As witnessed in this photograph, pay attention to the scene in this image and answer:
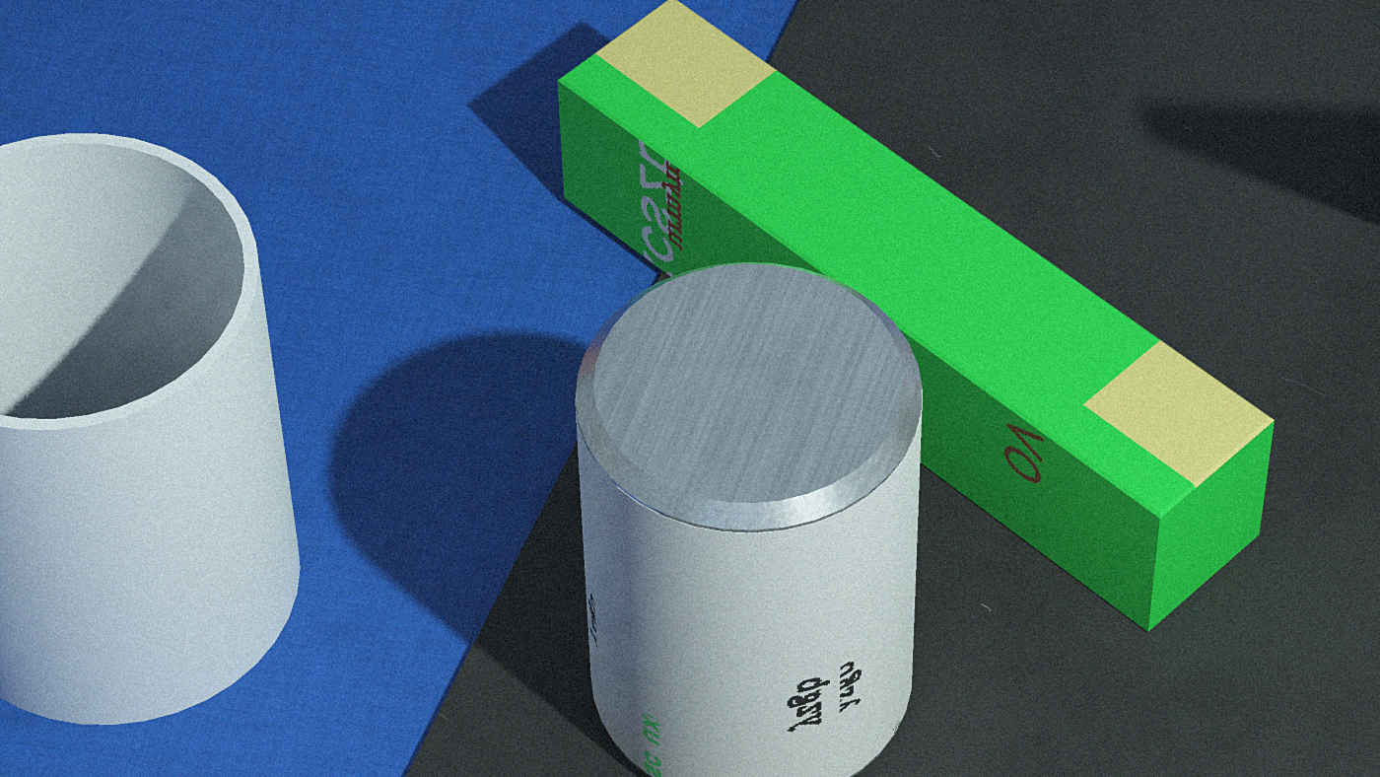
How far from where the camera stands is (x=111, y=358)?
1059 mm

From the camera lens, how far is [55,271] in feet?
3.387

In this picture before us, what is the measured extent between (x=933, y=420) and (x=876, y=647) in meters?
0.092

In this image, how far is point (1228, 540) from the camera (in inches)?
41.11

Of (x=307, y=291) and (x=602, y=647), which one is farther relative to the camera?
(x=307, y=291)

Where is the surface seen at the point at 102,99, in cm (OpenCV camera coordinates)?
(-15.3, -7.5, 115.8)

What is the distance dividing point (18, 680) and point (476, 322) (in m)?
0.155

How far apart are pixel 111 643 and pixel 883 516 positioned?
18.5 centimetres

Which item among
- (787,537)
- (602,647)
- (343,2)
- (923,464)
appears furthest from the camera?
(343,2)

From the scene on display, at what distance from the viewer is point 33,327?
1.044 meters

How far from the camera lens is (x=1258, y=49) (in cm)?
115.8

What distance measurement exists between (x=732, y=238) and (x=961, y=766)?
0.478 feet

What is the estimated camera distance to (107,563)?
985 millimetres

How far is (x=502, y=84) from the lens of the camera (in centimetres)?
115.9

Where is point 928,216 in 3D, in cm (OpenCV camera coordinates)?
(5.7, -4.1, 106.4)

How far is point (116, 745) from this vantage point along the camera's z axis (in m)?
1.028
